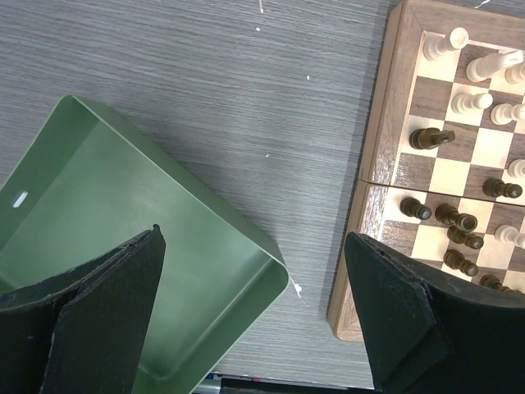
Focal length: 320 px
Direction to move the gripper sideways, away from the smooth green plastic tray at (x=99, y=184): right.
Horizontally in the image, the smooth green plastic tray at (x=99, y=184) is, relative to the dark brown pawn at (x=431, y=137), to the left.
The way the smooth green plastic tray at (x=99, y=184) must go, vertically in the frame, to land at the checked wooden board at (x=416, y=88) is up.
In this photo, the way the smooth green plastic tray at (x=99, y=184) must go, left or right, to reach the checked wooden board at (x=416, y=88) is right.
